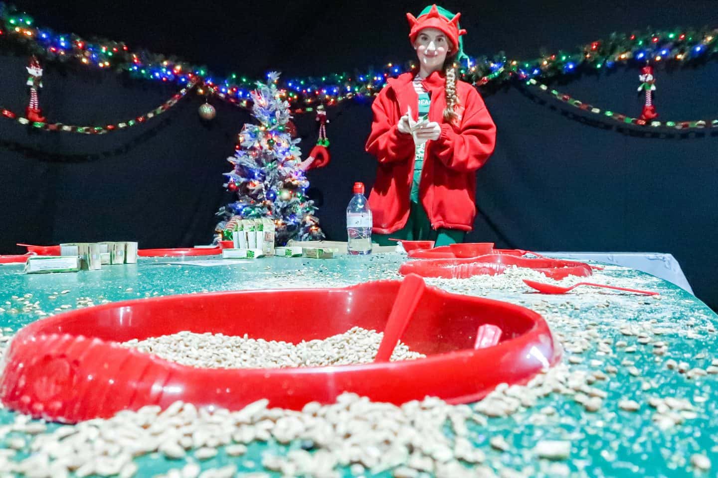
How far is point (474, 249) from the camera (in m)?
1.358
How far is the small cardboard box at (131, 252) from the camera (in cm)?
139.3
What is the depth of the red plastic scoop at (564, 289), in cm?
73.9
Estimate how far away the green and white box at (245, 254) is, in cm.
157.6
